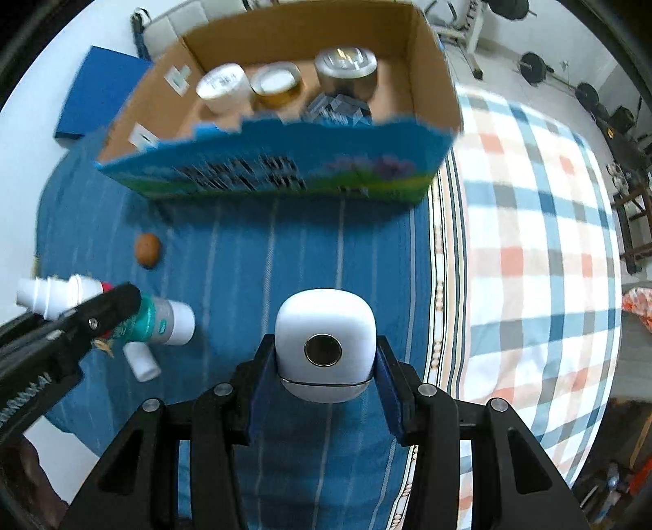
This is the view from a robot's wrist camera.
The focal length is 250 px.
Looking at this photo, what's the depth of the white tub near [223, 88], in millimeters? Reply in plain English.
From the viewpoint of this photo, the white tub near [223, 88] is 224 millimeters away.
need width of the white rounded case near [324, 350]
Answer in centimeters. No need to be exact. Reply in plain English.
Measured across, the white rounded case near [324, 350] comes to 4 centimeters.
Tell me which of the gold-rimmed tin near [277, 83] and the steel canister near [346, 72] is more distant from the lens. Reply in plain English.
From the camera's viewpoint, the farther of the gold-rimmed tin near [277, 83] and the steel canister near [346, 72] is the gold-rimmed tin.
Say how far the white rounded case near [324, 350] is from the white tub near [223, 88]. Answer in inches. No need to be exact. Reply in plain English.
Taking depth into account, the white rounded case near [324, 350] and the white tub near [223, 88] are 12 inches apart.
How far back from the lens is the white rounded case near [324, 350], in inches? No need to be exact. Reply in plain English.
The depth of the white rounded case near [324, 350] is 4 inches.
